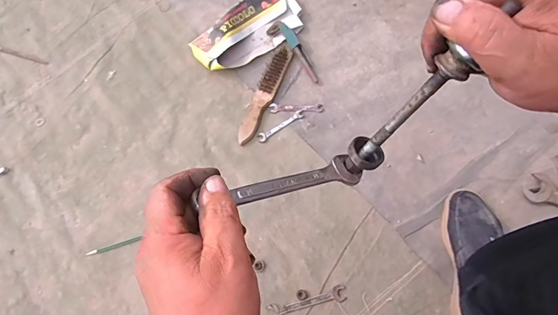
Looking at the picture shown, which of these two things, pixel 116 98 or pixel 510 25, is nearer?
pixel 510 25

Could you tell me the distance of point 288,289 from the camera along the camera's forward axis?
0.73 meters

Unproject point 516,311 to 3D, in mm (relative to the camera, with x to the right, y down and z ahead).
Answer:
(321, 209, 526)

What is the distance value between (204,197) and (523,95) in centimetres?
19.7

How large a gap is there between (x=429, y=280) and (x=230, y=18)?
710mm

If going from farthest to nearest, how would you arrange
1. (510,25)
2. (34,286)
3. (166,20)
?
(166,20) > (34,286) > (510,25)

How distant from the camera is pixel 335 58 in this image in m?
0.90

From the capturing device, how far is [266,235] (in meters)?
0.76

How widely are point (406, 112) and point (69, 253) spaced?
75.6cm

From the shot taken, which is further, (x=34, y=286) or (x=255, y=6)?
(x=255, y=6)

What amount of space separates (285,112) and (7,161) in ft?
2.14

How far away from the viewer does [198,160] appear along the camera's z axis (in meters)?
0.80

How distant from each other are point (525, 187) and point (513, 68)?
2.265 feet

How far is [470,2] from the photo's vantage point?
0.681 ft

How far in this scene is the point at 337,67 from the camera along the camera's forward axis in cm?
88.8

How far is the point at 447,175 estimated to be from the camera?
80.0cm

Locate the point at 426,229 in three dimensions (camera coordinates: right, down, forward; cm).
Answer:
(29.2, 14.4, 76.0)

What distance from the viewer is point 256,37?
0.92m

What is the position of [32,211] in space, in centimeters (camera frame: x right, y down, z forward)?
(-54.1, 11.8, 77.2)

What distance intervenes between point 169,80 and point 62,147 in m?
0.29

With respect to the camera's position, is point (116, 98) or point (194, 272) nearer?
point (194, 272)

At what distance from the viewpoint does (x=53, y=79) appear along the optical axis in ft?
2.87

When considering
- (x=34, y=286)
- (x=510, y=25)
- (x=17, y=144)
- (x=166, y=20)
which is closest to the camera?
(x=510, y=25)
